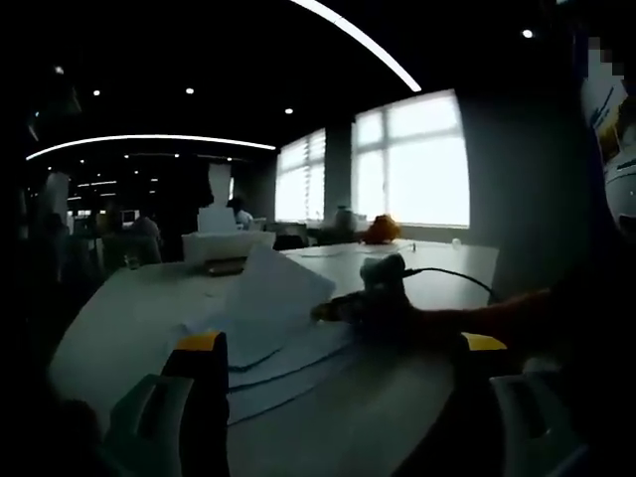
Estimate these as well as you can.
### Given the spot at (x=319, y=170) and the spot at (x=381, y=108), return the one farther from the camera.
The more distant is the spot at (x=319, y=170).

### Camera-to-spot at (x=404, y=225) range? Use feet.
Looks like 8.5 feet.

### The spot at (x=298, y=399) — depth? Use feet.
Close to 0.6 feet.

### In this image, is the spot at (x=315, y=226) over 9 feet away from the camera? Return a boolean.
True

